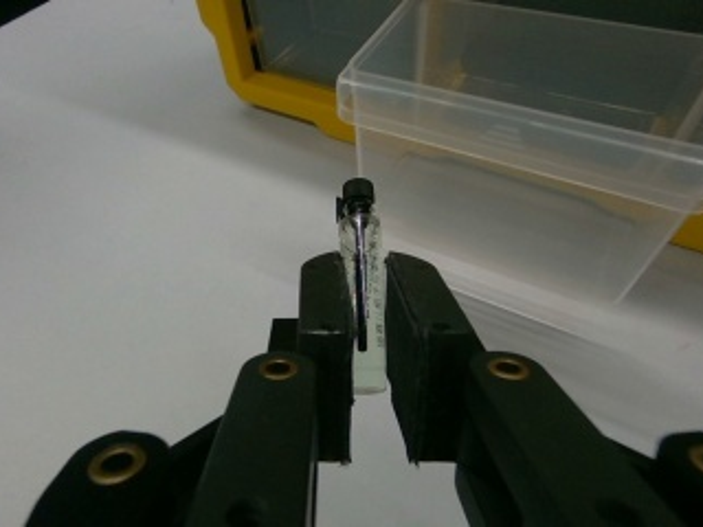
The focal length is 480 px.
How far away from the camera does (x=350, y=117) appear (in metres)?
0.163

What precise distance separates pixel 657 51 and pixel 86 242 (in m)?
0.285

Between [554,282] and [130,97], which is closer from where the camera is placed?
[554,282]

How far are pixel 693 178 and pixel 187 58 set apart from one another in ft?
1.202

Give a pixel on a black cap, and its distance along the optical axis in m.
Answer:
(359, 192), 0.100 m

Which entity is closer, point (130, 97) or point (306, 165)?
point (306, 165)

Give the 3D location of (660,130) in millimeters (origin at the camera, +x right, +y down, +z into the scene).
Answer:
(133, -57, 213)

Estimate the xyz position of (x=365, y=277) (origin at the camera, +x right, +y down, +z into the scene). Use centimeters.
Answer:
(0.3, 0.3, 9.2)

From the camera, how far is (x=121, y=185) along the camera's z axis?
11.33 inches

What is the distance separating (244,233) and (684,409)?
0.209 meters

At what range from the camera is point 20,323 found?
0.227 metres

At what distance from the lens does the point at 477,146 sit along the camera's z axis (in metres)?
0.148

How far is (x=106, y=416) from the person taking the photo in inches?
7.71

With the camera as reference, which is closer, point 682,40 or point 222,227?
point 682,40

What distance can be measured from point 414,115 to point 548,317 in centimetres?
11.6

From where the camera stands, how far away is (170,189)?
0.282m

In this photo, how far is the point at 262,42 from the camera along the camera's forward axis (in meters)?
0.295

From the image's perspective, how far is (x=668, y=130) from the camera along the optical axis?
0.206m
